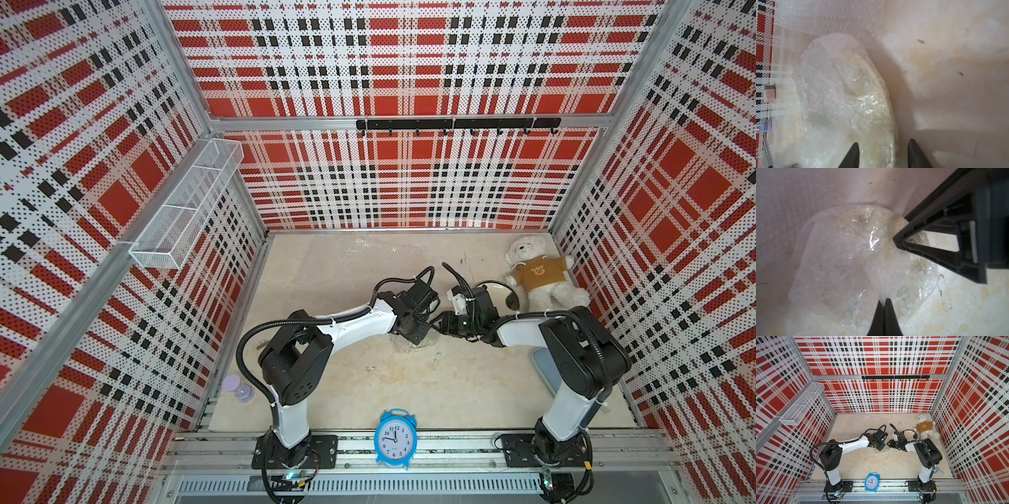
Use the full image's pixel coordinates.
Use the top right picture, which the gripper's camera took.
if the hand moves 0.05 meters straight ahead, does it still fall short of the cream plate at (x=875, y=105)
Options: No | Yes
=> No
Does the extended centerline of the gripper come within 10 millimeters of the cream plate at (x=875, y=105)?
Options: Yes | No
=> No
